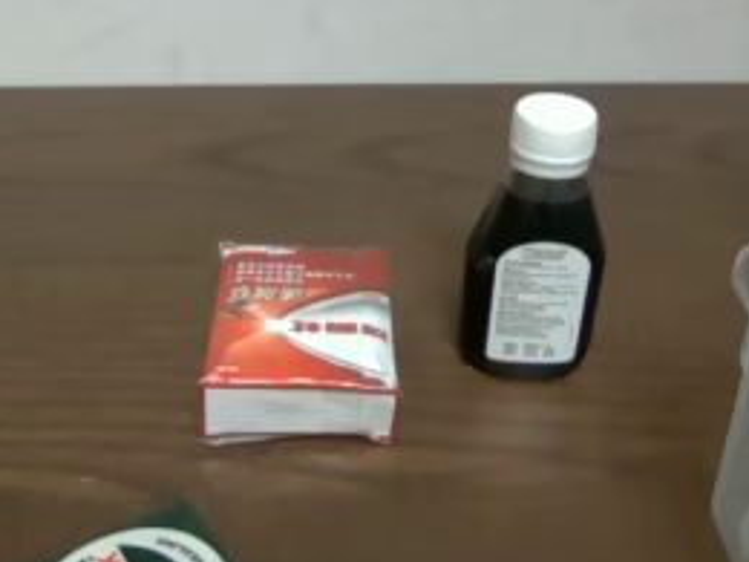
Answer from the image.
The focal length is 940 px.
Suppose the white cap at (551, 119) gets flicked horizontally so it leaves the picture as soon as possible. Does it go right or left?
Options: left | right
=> right
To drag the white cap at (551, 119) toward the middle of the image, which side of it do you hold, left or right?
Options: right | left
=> left
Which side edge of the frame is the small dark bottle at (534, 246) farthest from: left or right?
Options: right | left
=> left
